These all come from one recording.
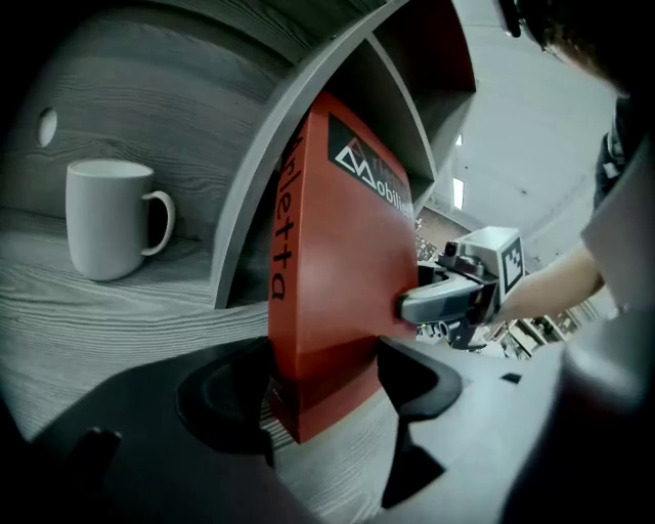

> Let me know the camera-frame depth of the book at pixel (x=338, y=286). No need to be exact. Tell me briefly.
Close to 8 cm.
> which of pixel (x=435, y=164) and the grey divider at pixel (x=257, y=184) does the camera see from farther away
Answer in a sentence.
Pixel (x=435, y=164) is more distant.
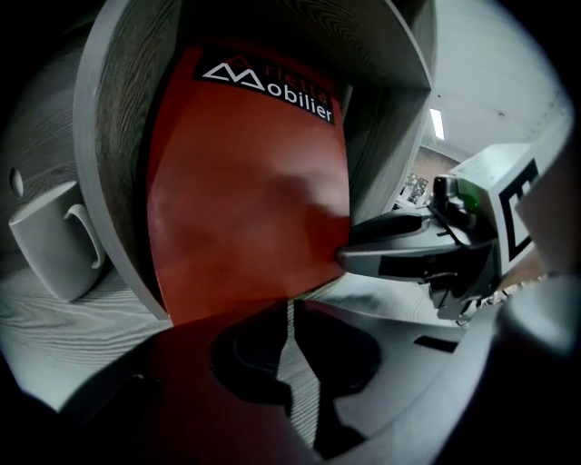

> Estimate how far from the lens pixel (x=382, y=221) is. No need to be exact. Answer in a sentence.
Pixel (x=382, y=221) sits about 14 cm away.
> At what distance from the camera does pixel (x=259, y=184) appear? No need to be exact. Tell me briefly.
9 cm from the camera.
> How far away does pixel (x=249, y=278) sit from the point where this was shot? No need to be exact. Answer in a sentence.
Pixel (x=249, y=278) sits about 9 cm away.
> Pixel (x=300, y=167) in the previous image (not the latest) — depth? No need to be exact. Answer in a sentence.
The camera is 7 cm from pixel (x=300, y=167) in the previous image (not the latest).
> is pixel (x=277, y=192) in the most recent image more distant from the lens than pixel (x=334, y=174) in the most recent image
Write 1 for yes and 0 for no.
0
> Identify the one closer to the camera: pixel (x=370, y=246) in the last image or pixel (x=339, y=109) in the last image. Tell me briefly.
Closer: pixel (x=370, y=246) in the last image
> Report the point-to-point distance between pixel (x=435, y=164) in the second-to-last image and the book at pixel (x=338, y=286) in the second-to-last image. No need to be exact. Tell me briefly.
Roughly 32 cm in a straight line.
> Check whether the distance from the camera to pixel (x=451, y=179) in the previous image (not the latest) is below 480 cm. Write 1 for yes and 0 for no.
1
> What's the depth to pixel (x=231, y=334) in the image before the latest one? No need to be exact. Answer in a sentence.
I'd say 12 cm.
